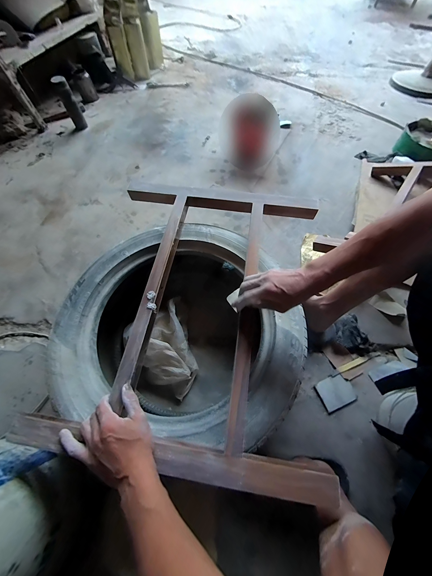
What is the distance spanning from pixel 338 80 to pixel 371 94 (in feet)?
0.812

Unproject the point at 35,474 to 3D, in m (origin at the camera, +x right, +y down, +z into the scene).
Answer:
(-0.331, 0.343, 0.403)

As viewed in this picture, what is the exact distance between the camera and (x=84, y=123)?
1.164m

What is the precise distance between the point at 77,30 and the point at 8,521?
204.0 cm

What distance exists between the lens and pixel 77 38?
1193 millimetres

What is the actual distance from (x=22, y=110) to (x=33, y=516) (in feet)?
5.945

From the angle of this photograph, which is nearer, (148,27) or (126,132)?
(126,132)

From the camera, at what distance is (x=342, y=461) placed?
1.744ft

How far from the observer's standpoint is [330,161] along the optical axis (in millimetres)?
1047

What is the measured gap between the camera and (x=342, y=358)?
2.121 feet

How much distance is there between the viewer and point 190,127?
1.196 metres

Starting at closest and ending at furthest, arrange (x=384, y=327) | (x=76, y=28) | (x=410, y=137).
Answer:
(x=384, y=327), (x=410, y=137), (x=76, y=28)

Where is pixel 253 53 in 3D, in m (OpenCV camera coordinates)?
(0.303, -1.917, 1.695)

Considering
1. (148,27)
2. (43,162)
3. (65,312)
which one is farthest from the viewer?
(148,27)

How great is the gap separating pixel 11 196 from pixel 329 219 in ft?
4.536

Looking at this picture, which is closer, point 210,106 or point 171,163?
point 171,163

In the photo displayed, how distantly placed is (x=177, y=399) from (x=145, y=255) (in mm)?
410

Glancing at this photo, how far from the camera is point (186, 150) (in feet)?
3.586

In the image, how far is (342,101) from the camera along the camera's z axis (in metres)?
1.279

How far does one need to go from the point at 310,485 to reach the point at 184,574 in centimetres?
21.9

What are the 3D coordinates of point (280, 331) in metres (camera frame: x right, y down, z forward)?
(0.144, 0.098, 0.478)

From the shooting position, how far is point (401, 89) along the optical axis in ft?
4.323

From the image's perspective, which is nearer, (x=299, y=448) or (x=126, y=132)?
(x=299, y=448)
